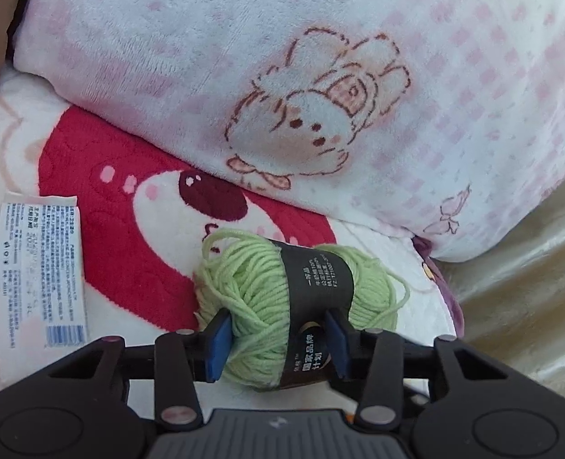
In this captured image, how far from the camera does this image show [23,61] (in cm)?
14.1

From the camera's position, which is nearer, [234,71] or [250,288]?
[250,288]

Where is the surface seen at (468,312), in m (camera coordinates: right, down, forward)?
(0.392, 0.171, 0.622)

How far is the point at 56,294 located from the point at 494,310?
0.726 metres

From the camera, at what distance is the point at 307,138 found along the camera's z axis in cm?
21.6

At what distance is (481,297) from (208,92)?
655mm

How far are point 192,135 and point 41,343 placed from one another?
145 millimetres

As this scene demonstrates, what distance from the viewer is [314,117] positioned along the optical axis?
205mm

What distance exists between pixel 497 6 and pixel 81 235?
0.295 meters

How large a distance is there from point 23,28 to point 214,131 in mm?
141

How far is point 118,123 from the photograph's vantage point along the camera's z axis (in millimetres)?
183

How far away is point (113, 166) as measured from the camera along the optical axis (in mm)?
176

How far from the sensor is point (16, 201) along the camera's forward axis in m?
0.117

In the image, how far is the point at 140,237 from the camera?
17.0cm

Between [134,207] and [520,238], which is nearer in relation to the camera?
[134,207]

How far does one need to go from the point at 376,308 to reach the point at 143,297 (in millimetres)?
115

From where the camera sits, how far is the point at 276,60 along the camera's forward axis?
0.554ft

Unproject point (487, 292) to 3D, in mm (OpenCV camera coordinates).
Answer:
(419, 125, 593)

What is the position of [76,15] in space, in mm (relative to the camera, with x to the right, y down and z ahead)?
(-102, -108, 121)

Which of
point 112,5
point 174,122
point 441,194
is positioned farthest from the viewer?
point 441,194

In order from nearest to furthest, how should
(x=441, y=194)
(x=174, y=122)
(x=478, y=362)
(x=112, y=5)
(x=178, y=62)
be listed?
1. (x=478, y=362)
2. (x=112, y=5)
3. (x=178, y=62)
4. (x=174, y=122)
5. (x=441, y=194)

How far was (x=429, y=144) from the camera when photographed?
0.255 meters

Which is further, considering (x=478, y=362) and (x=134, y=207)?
(x=134, y=207)
